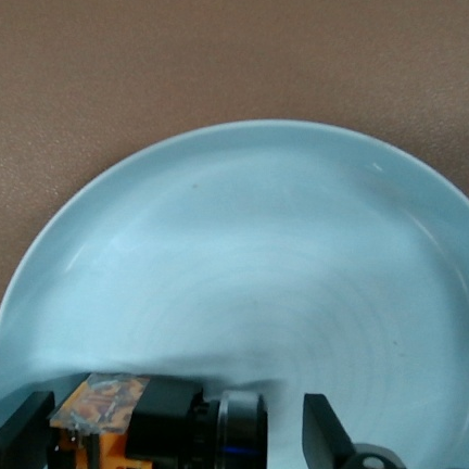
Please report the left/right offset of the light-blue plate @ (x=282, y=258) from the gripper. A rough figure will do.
Right by 4cm
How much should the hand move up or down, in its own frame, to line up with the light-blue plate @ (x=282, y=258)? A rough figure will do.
Up by 6cm
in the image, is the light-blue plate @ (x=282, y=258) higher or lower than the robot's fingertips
Higher
